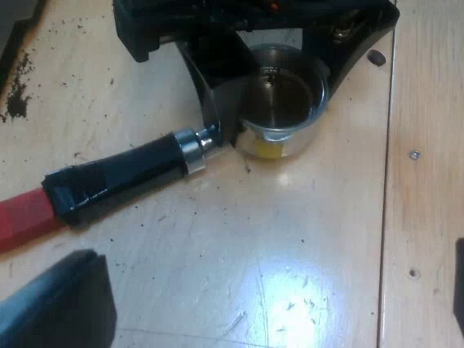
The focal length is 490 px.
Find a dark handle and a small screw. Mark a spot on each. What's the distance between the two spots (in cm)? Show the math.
Dark handle: at (73, 188), depth ≈ 25.7 cm
Small screw: at (416, 154), depth ≈ 29.9 cm
Offset across the image ≈ 19.1 cm
Depth offset = 29.9 − 25.7 = 4.2 cm
Straight-line distance = √(offset across the image² + depth offset²) = √(19.1² + 4.2²) = 19.6 cm
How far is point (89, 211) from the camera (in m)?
0.262
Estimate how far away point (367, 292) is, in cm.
26.6
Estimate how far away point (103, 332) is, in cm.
11.4
